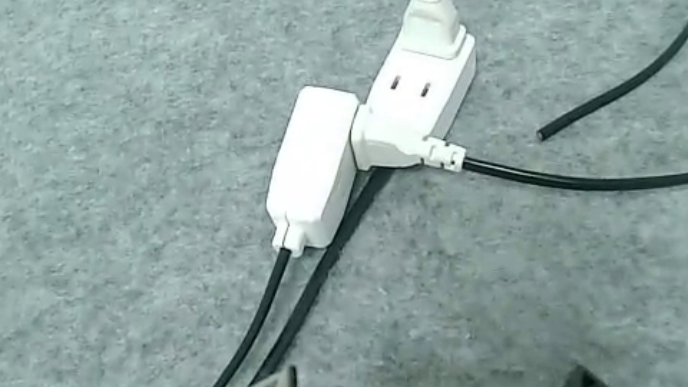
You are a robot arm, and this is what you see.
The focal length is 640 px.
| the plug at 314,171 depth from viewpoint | 21.1 cm |
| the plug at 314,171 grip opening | 2.9 cm |
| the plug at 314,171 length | 5.8 cm |
